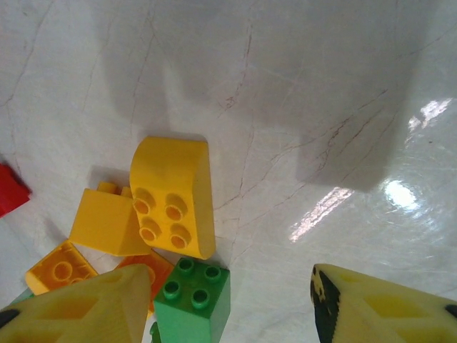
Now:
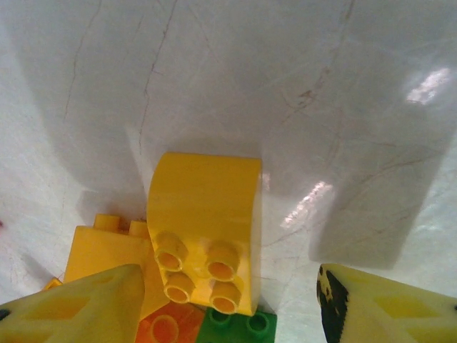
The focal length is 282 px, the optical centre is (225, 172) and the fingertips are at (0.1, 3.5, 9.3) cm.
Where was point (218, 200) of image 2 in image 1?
[175, 166]
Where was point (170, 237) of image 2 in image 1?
[143, 191]
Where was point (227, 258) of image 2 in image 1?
[178, 206]
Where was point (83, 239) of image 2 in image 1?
[87, 199]
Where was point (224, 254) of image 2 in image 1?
[176, 202]
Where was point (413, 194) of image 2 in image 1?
[304, 168]
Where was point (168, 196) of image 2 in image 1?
[143, 163]
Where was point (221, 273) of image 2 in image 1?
[175, 216]
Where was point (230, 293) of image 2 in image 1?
[182, 233]
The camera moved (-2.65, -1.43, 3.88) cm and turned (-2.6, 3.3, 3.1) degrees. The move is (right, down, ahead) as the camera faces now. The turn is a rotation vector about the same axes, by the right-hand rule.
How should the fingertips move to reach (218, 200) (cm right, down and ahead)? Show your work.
Same point in image 1: (175, 166)
Lens distortion: small
With the camera's turn undone = (175, 166) rotated by (2.6, -3.3, -3.1) degrees = (157, 156)
Disparity in x = 157 − 218 = -61 px
Pixels from centre = 157 − 225 = -68 px
Depth = (focal length × move right − pixels from centre × move ahead) / disparity = (282 × (-2.65) − (-68) × 3.88) / (-61) = (-747.3 − (-263.84)) / (-61) = -483.46 / (-61) = 7.9 cm
Right of the camera = (x − centre x) × depth / focal length = (218 − 225) × 7.9 / 282 = -0.2 cm
Down from the camera = (y − centre y) × depth / focal length = (200 − 172) × 7.9 / 282 = 0.8 cm
From the fingertips = (right, down, depth) − fingertips = (-0.2, 0.8, 7.9) − (0.1, 3.5, 9.3) = (-0.3, -2.7, -1.4) cm
Is that point where the fingertips would close? no
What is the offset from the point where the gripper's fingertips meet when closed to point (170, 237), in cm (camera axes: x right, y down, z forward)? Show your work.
Same point in image 1: (143, 191)
Lens distortion: small
With the camera's turn undone = (143, 191) rotated by (2.6, -3.3, -3.1) degrees = (126, 183)
Disparity in y = 183 − 237 = -54 px
Pixels from centre = 183 − 172 = 11 px
Depth = (focal length × move down − pixels from centre × move ahead) / disparity = (282 × (-1.43) − 11 × 3.88) / (-54) = (-403.26 − 42.68) / (-54) = -445.94 / (-54) = 8.3 cm
Right of the camera = (x − centre x) × depth / focal length = (170 − 225) × 8.3 / 282 = -1.6 cm
Down from the camera = (y − centre y) × depth / focal length = (237 − 172) × 8.3 / 282 = 1.9 cm
From the fingertips = (right, down, depth) − fingertips = (-1.6, 1.9, 8.3) − (0.1, 3.5, 9.3) = (-1.7, -1.6, -1.0) cm
Is that point where the fingertips would close? no
